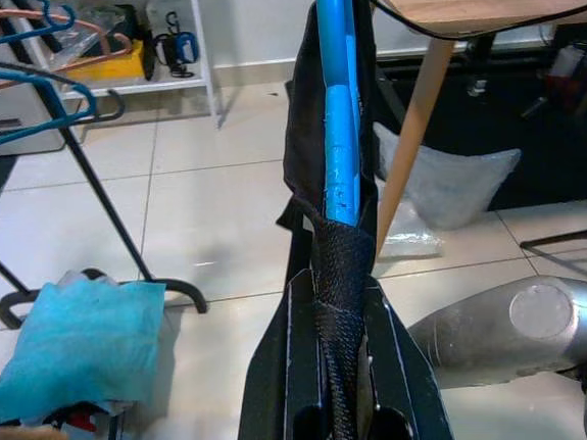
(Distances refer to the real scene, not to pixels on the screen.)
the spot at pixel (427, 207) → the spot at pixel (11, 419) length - 107.6 centimetres
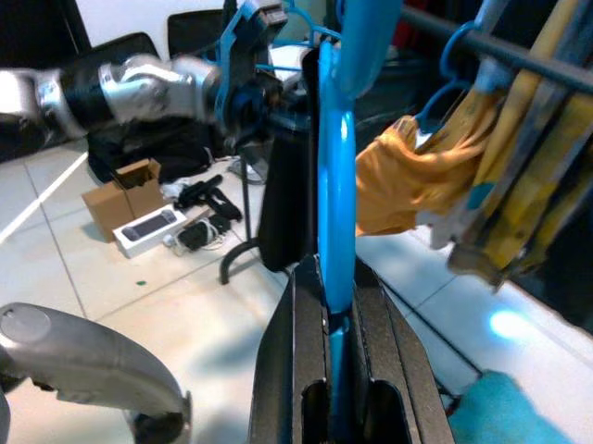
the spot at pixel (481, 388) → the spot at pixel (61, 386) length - 82.9 centimetres
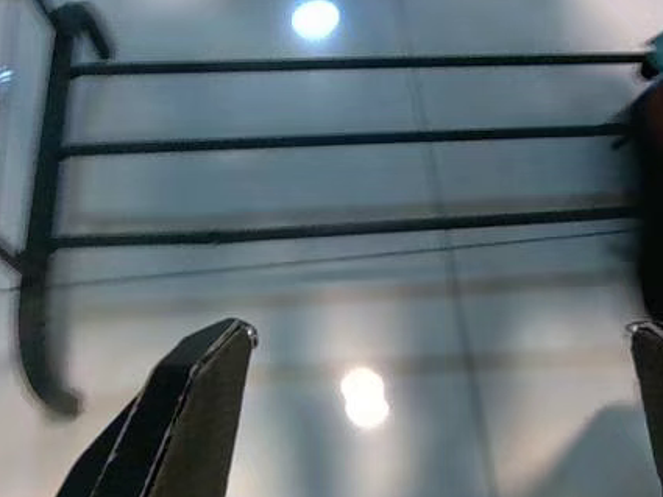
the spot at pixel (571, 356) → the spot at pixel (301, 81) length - 50.8 centimetres
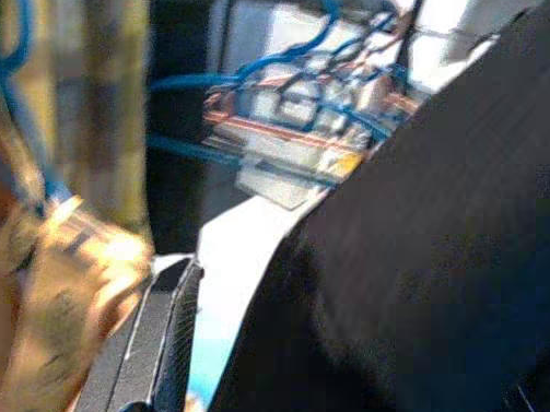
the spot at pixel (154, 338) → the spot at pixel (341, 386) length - 3.5 centimetres
